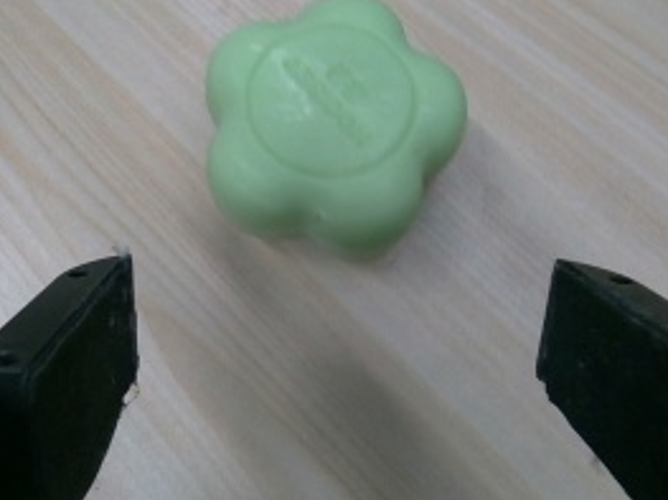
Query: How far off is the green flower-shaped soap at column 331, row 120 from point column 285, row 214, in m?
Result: About 0.024 m, straight-line.
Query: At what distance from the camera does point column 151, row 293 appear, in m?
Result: It's about 0.151 m away.
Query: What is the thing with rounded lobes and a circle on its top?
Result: It looks like a bar of soap shaped like a flower.
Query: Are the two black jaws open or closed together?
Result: The jaws are open, with a wide gap between them.
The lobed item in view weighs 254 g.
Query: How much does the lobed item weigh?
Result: It weighs 254 g.
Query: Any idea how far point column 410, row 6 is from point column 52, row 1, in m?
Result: Just about 0.114 m.
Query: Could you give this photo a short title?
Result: Green flower-shaped soap on wood grain
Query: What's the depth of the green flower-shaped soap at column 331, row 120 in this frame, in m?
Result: It's about 0.126 m away.
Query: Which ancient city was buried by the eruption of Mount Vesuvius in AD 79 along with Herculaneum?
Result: Pompeii
